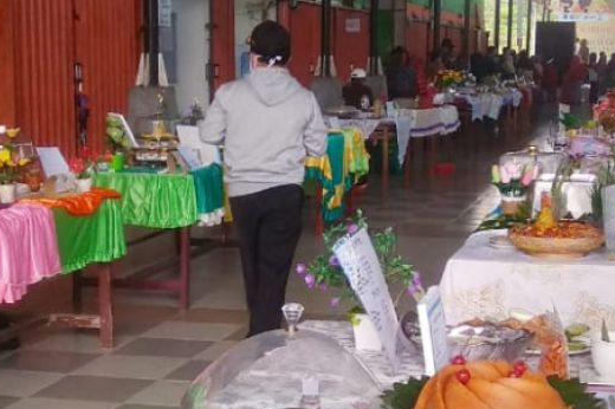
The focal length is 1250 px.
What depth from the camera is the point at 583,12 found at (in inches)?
1497

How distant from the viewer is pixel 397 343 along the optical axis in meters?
2.25

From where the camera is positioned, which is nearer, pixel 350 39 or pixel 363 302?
pixel 363 302

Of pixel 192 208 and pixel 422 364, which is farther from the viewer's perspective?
pixel 192 208

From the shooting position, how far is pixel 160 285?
21.2 feet

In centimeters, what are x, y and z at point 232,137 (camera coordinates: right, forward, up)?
(-30, 495, 26)

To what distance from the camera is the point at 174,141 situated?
6.55m

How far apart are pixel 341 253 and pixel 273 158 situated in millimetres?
2828

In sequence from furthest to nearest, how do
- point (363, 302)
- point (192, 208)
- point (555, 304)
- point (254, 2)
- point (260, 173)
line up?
point (254, 2) > point (192, 208) > point (260, 173) > point (555, 304) > point (363, 302)

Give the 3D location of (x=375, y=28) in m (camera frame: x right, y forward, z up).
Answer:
(0.81, 14.98, 2.09)

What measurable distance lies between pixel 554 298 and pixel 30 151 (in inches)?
95.8

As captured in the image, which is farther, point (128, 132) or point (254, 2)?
point (254, 2)

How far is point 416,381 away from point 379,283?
38 cm

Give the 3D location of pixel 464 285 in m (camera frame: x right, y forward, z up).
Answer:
(0.45, 3.56, -0.23)

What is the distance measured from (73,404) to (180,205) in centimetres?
162

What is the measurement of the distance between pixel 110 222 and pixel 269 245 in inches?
31.8

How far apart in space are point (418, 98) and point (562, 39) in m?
15.3

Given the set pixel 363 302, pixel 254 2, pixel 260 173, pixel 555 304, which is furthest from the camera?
pixel 254 2

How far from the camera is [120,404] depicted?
4.57m

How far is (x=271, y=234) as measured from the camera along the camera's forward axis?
501 cm

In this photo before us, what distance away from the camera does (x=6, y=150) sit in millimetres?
4953

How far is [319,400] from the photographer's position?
1962mm

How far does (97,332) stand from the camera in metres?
5.79
